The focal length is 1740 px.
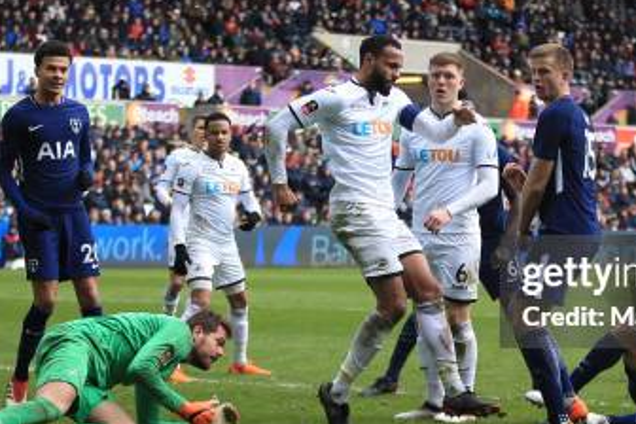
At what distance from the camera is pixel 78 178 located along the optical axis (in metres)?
11.2

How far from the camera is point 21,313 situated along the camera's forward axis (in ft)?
69.9

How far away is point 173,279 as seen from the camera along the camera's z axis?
49.8 feet

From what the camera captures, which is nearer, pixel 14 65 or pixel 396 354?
pixel 396 354

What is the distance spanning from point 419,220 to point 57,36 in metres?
27.6

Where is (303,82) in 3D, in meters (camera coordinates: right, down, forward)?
(-0.33, -3.01, 40.36)

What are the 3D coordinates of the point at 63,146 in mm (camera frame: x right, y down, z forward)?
(-1606, -413, 11060)

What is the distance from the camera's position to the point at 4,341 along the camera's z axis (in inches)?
680

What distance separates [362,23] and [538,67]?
36.2 meters

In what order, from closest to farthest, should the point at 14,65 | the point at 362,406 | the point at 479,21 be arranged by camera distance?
the point at 362,406
the point at 14,65
the point at 479,21

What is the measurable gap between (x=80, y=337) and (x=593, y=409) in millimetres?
4093

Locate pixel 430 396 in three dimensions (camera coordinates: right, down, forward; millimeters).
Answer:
(720, 1178, 11126)

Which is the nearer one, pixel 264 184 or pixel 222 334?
pixel 222 334

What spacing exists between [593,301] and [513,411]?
454 centimetres

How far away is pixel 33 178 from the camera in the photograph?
1105 cm

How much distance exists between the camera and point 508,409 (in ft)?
38.4

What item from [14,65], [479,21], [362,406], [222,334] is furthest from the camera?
[479,21]

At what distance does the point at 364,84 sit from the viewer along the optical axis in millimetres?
10379

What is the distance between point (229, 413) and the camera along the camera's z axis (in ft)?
31.5

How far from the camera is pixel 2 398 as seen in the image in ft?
39.1

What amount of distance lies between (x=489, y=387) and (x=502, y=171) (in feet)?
6.69

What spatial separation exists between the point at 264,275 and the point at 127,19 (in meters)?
10.4
